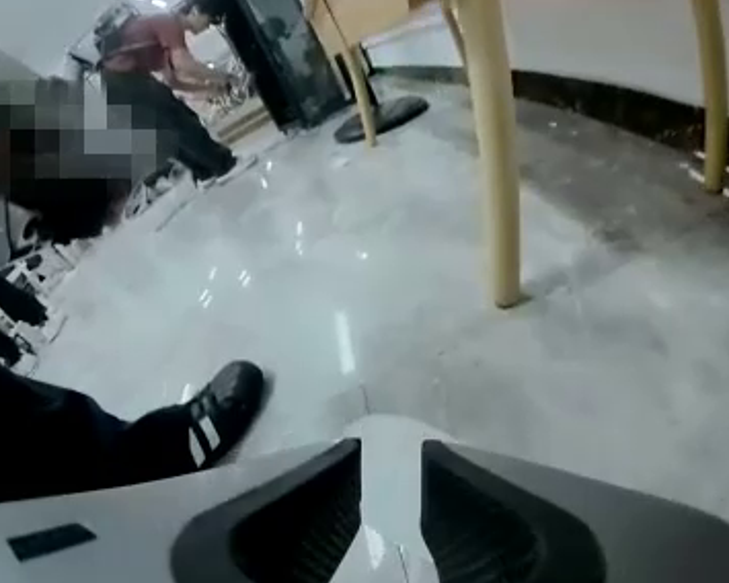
Does the spot at (512, 167) lie beyond 20 cm of the camera?

yes

Guess how far the spot at (280, 274) is from the lens. Give it in centimetres.

63 cm

whether the spot at (508, 409) is farther from the viewer than the spot at (610, 228)

no

Quick one: depth of the spot at (278, 204)? Give it in centimetres.

94 cm

Give me the depth of the spot at (491, 83). Give it in centimetres.

21 cm

